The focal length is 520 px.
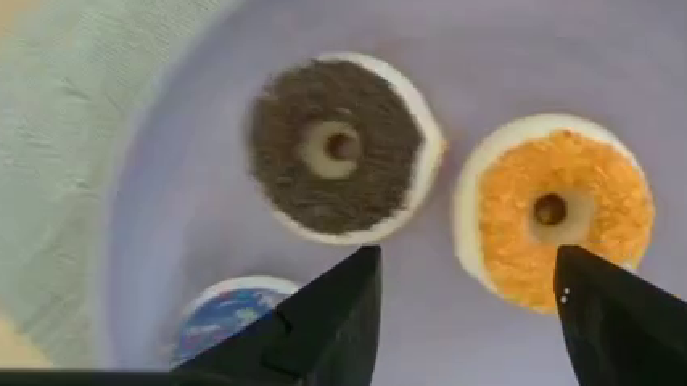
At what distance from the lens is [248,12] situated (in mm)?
134

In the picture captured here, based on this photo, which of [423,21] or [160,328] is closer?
[423,21]

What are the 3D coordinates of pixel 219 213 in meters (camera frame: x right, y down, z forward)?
(-0.034, 0.006, 0.153)

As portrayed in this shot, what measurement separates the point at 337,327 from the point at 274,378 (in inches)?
0.61

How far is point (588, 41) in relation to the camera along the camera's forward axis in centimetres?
12.2

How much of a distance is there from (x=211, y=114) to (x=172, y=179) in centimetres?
2.1

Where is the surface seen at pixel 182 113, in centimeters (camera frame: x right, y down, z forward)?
(-4.0, -2.0, 13.8)

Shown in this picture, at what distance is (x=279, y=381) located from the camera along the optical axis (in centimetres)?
5.6

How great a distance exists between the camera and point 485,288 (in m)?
0.144

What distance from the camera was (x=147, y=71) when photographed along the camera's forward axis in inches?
6.13

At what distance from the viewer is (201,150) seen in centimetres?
14.4

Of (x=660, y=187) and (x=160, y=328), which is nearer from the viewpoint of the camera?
(x=660, y=187)

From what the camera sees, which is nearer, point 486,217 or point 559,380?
point 486,217

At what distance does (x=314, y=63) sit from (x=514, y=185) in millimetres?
56

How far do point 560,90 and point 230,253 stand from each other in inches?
4.01

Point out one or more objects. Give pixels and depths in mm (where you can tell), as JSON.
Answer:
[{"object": "chocolate-sprinkled donut", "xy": [333, 148], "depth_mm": 128}, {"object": "blue-topped donut", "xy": [232, 317]}, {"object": "orange mini donut", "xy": [554, 209], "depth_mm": 123}]

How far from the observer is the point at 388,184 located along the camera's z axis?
0.126m

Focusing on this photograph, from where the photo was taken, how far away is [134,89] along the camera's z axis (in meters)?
0.157
